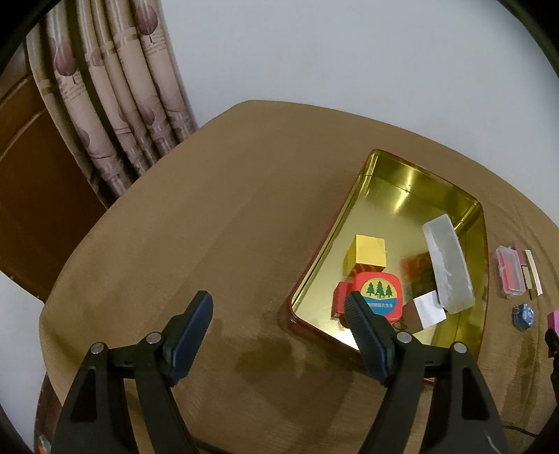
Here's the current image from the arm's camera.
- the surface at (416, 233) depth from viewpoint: 22.5 cm
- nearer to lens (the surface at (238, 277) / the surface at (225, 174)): The surface at (238, 277)
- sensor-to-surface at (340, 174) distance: 29.2 cm
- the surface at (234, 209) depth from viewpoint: 26.5 cm
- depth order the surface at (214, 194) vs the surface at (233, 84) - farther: The surface at (233, 84)
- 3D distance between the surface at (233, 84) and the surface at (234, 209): 48.1 cm
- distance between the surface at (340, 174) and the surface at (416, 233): 13.2 cm
